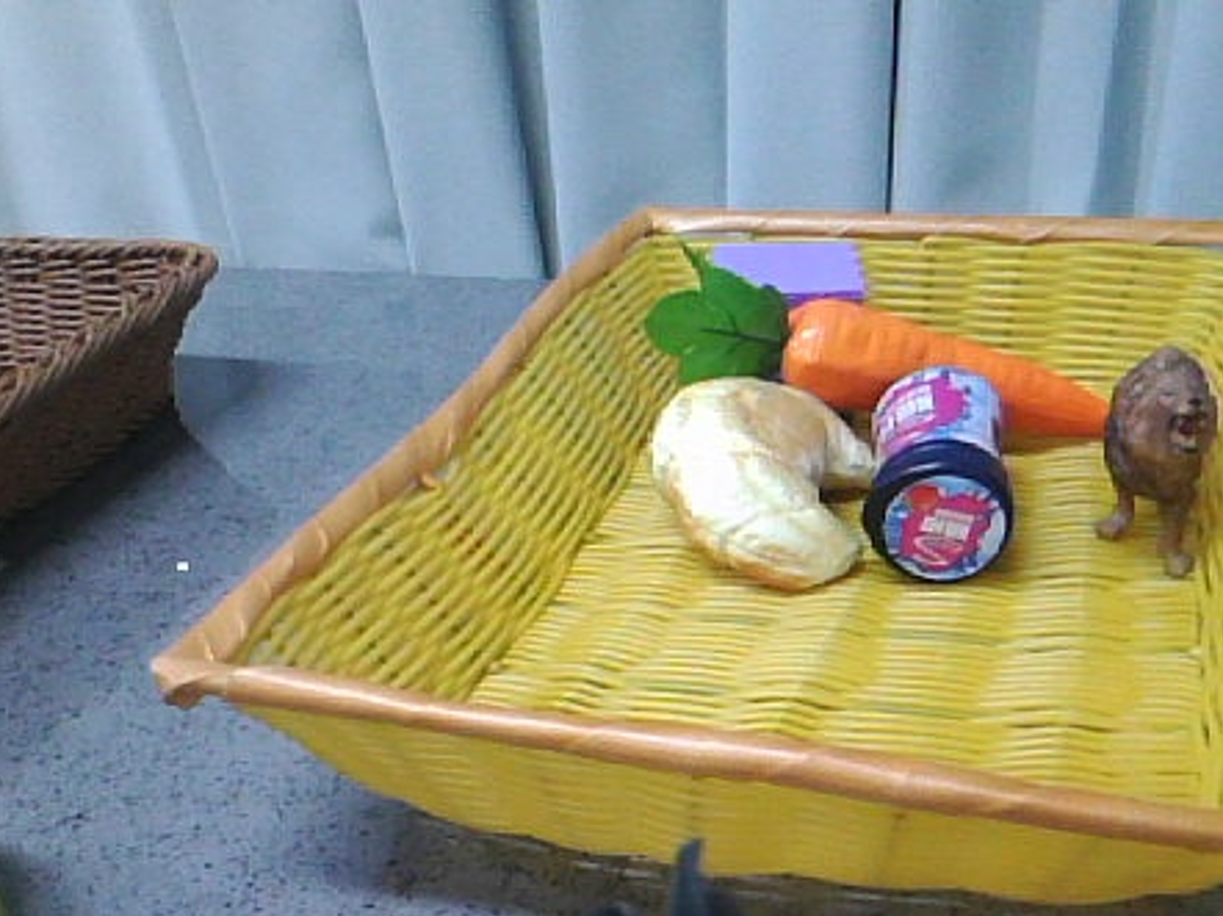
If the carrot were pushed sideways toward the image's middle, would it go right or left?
left
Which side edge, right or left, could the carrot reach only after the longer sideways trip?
left
